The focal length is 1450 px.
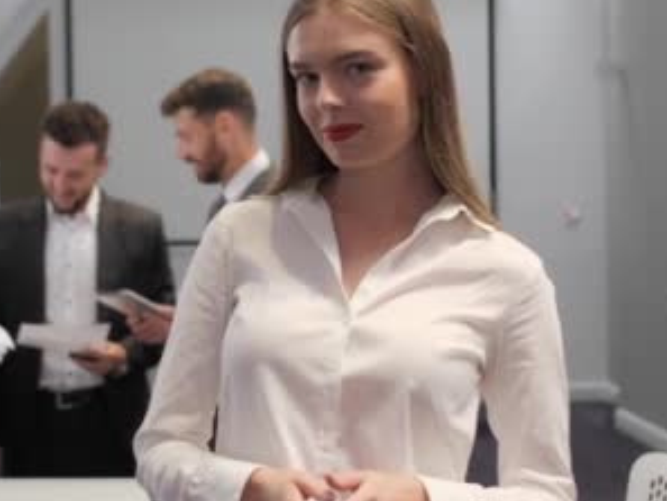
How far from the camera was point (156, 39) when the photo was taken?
30.4 feet

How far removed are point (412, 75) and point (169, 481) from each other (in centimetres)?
46

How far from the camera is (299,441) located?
4.60ft

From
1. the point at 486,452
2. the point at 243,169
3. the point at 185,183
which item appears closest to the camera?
the point at 243,169

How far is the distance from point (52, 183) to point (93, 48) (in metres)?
5.92

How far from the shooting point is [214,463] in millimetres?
1398

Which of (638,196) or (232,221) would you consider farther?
(638,196)

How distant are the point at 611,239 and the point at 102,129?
5945 millimetres

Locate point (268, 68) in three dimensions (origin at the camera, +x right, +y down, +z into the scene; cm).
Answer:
(-42, -116, 928)

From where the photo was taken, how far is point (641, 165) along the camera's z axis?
8.31 meters

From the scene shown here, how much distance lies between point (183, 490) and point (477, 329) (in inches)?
12.8

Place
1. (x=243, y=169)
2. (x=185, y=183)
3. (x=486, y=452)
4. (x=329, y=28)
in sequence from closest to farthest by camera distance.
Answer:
(x=329, y=28) < (x=243, y=169) < (x=486, y=452) < (x=185, y=183)

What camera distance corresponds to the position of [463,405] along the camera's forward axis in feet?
4.60

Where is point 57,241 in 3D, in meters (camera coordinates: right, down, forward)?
(-0.68, -0.02, 3.53)

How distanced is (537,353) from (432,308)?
0.37 ft

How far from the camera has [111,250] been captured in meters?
3.52

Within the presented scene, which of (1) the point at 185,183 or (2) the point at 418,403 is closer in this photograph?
(2) the point at 418,403

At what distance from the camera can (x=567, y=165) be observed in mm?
9847

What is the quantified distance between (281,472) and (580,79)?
879cm

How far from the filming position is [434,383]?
1371 mm

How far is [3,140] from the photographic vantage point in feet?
42.1

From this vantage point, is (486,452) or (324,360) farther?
(486,452)

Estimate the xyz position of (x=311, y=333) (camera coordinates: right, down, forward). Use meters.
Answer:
(-0.02, 0.08, 1.40)
